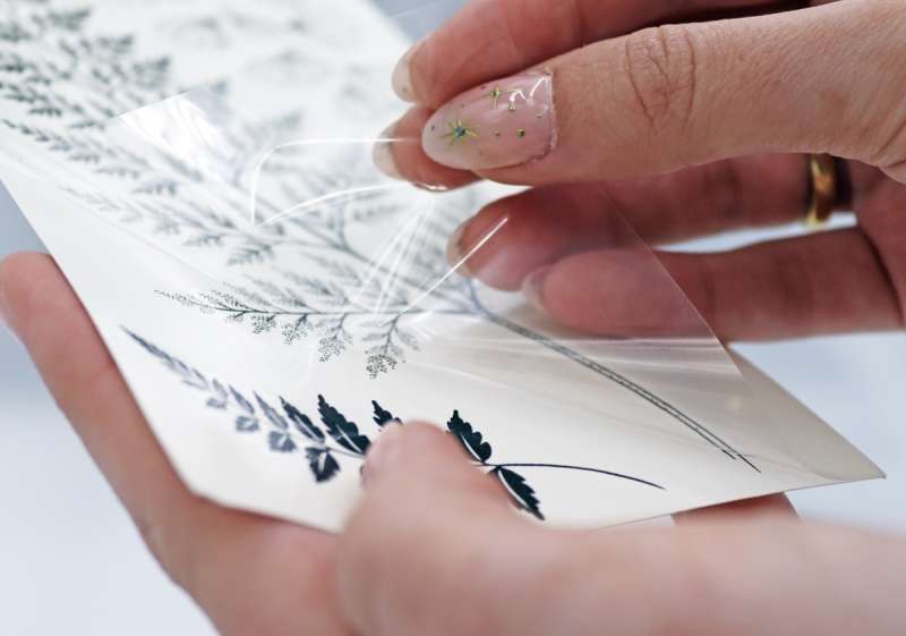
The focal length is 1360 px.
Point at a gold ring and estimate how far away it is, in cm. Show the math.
Pixel: (821, 189)
Edge pixels: (818, 227), (825, 154)
Apparent span = √((825 − 818)² + (227 − 154)²) = 73 px
Physical span ≈ 1.2 cm
Distance = focal length × physical span / apparent span = 1360 × 1.2 / 73 = 22.4 cm
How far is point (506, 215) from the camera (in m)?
0.19
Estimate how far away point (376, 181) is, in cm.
19.7
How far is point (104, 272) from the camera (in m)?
0.16
